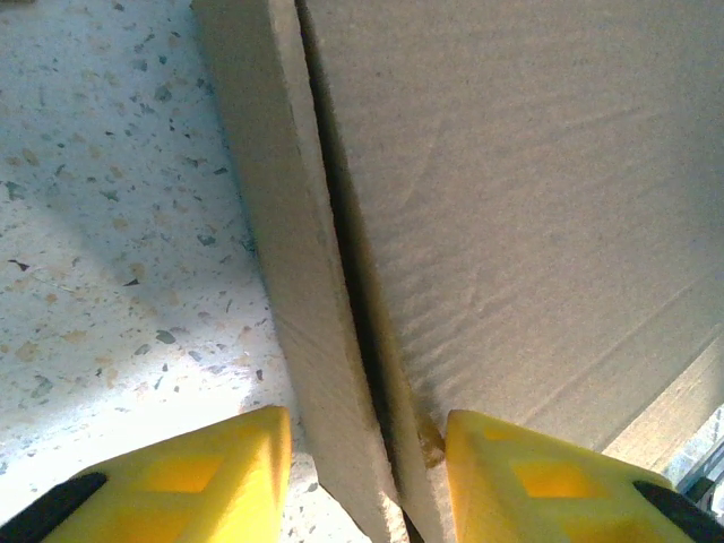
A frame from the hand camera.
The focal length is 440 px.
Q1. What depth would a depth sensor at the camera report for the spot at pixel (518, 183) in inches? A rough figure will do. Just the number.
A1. 4

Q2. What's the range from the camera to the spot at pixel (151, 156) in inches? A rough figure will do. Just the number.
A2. 4

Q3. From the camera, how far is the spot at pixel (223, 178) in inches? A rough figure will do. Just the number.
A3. 4

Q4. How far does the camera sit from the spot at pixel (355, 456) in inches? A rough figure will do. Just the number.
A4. 4

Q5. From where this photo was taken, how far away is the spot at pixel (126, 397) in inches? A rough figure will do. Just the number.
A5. 4

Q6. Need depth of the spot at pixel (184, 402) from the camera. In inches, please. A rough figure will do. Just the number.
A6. 5

